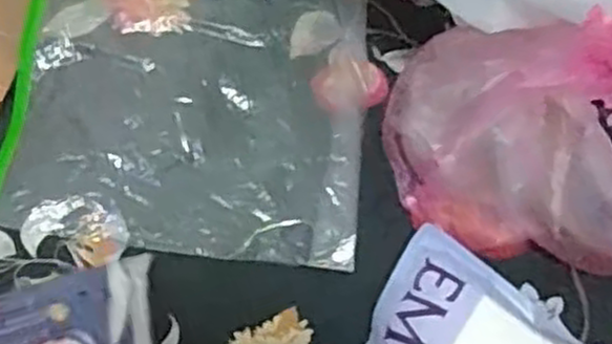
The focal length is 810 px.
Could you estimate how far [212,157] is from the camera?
61.9 cm

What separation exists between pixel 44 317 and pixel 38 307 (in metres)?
0.012

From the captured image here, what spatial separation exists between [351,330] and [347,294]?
0.086ft

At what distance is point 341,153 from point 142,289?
7.49 inches

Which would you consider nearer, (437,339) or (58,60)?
(437,339)

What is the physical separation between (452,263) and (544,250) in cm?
7.6

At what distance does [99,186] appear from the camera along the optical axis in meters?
0.596

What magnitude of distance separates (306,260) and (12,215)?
22.0 cm

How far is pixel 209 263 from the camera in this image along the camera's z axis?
0.599 m

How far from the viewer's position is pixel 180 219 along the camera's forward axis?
0.602 metres

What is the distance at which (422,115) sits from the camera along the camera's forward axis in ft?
2.015

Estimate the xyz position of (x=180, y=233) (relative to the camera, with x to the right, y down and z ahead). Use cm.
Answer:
(-9.4, 4.6, 60.0)

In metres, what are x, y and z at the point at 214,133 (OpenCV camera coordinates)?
(-0.072, -0.030, 0.627)

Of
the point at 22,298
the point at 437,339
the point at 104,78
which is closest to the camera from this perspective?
the point at 22,298

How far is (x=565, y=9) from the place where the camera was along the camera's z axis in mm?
513

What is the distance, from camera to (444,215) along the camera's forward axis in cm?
63.5

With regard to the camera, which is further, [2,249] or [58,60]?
[58,60]

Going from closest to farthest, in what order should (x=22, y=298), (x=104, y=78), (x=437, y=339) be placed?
1. (x=22, y=298)
2. (x=437, y=339)
3. (x=104, y=78)

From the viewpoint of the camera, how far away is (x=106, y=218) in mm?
589

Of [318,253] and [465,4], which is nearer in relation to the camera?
[465,4]

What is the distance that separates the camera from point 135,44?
646 mm

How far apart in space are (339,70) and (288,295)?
0.198m

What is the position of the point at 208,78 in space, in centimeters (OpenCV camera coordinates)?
(-7.9, -7.5, 64.2)
